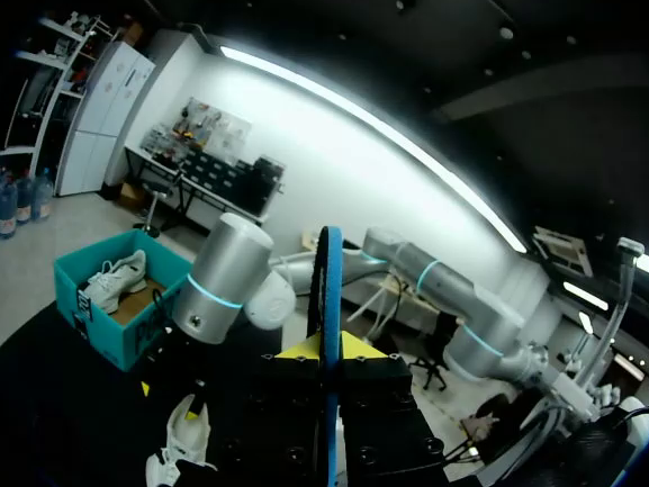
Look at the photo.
Relative to the spot at pixel (x=442, y=95), the spot at pixel (x=251, y=102) is further back by 1.9 ft.
Of the two, the spot at pixel (x=474, y=151) and the spot at pixel (x=462, y=304), the one nearest the camera is the spot at pixel (x=462, y=304).
The estimated depth of the spot at pixel (x=161, y=232) from the camera is 8.2 ft.
In this photo, of the spot at pixel (x=164, y=267) and the spot at pixel (x=250, y=188), the more distant one is the spot at pixel (x=250, y=188).
